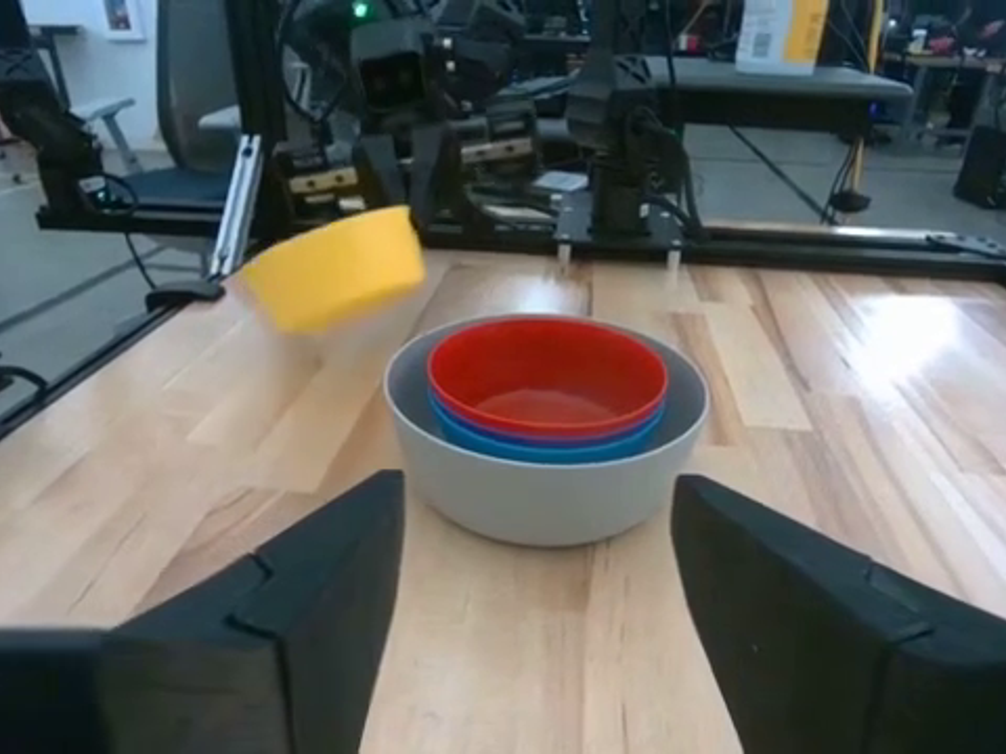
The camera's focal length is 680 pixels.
Picture-wise, does getting the blue bowl at [627, 447] to the yellow bowl at [348, 264] require moving it down or up? Up.
Is a finger opening of 0.03 m too small for the yellow bowl at [348, 264]? Reply YES or NO. YES.
Which direction must the yellow bowl at [348, 264] be moved, horizontally, to be centred in the photograph? Right.
Moving the yellow bowl at [348, 264] horizontally to reach the blue bowl at [627, 447]: right or left? Right.
